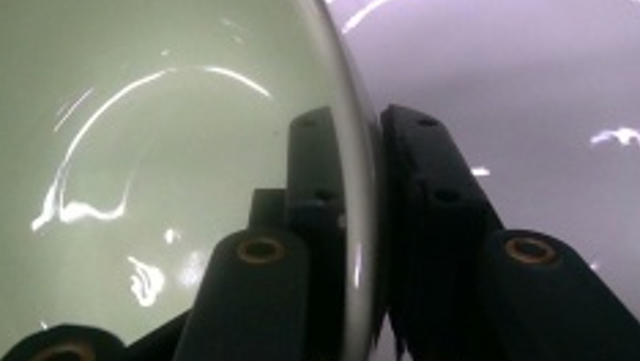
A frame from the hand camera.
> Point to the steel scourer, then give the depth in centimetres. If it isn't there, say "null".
null
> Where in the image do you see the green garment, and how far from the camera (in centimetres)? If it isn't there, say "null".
null
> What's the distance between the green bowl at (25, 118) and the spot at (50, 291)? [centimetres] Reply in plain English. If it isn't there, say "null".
Estimated: 5 cm.
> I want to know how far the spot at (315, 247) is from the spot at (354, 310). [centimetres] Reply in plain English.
Looks like 1 cm.
